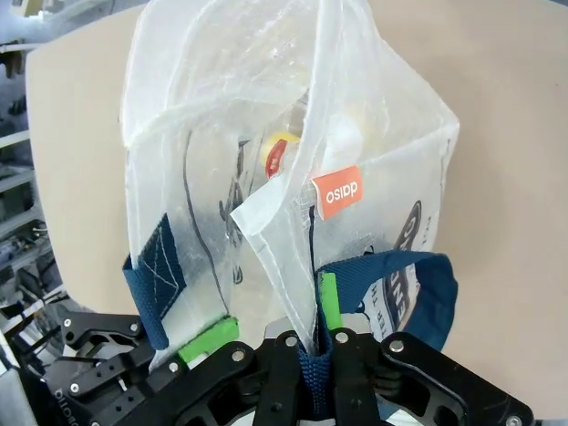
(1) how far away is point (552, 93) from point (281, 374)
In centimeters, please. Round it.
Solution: 38 centimeters
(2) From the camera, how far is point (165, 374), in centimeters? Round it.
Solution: 15 centimeters
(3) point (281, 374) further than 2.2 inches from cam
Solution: yes
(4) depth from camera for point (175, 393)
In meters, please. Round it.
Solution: 0.08 meters
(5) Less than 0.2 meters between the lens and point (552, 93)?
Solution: no
